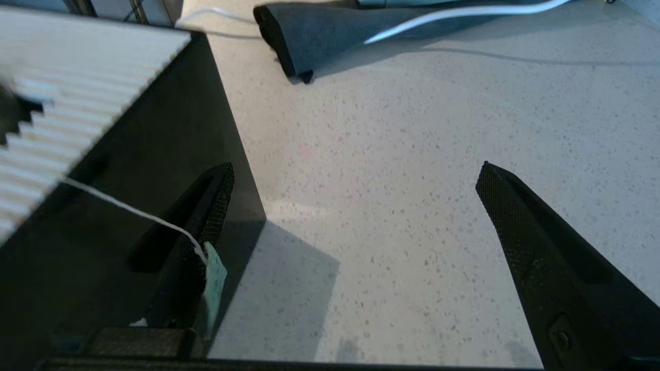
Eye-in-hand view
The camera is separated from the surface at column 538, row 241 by 84 mm.
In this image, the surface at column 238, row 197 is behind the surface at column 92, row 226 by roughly 88 mm.
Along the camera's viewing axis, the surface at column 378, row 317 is 209 mm out.
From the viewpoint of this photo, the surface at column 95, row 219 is 109 mm away.
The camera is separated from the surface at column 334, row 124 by 311 mm.
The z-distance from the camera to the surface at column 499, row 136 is 296 mm.
